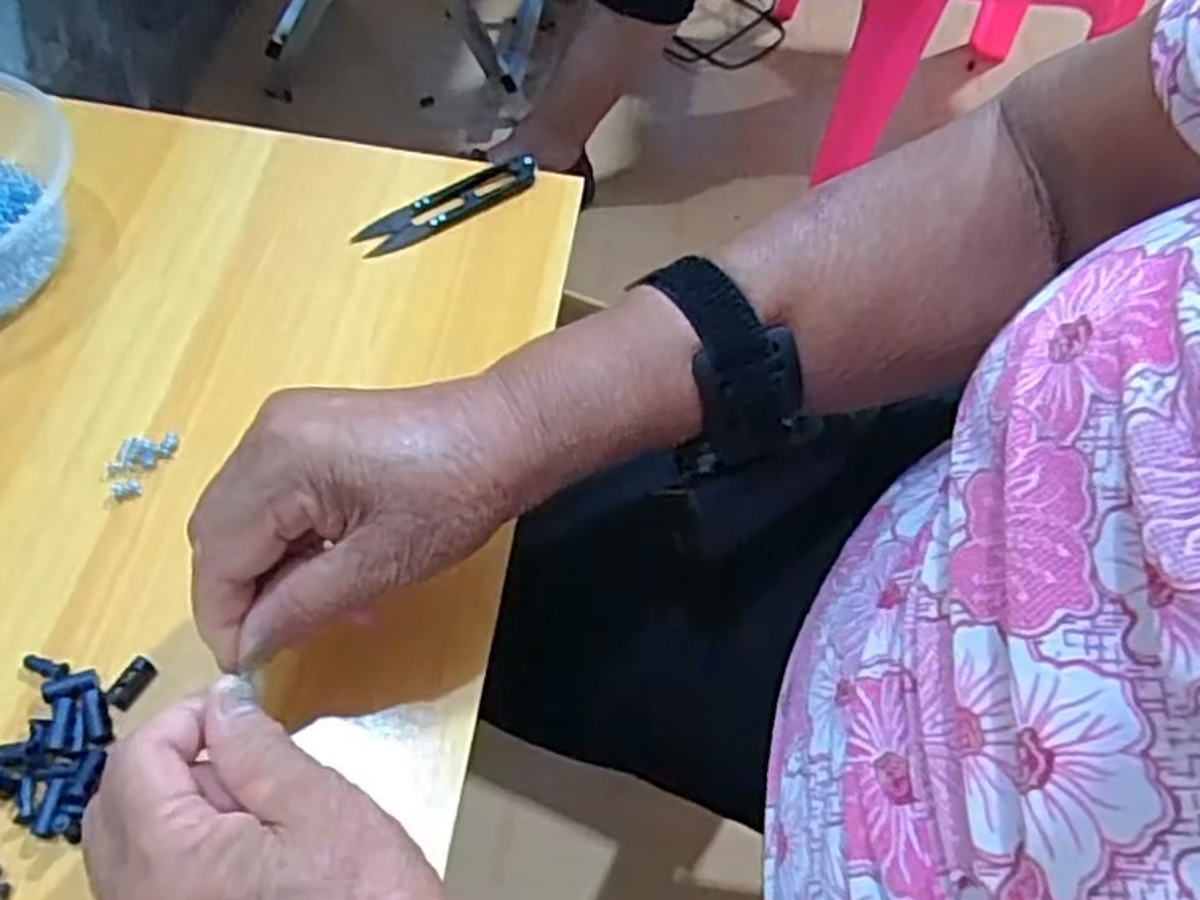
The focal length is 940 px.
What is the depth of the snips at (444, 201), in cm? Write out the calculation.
Edges: (353, 244), (531, 157)
Actual span ≈ 10.1 cm
Apparent span = √((531 - 353)² + (244 - 157)²) = 198 px
Depth = focal length · actual span / apparent span = 940 · 10.1 / 198 = 47.9 cm
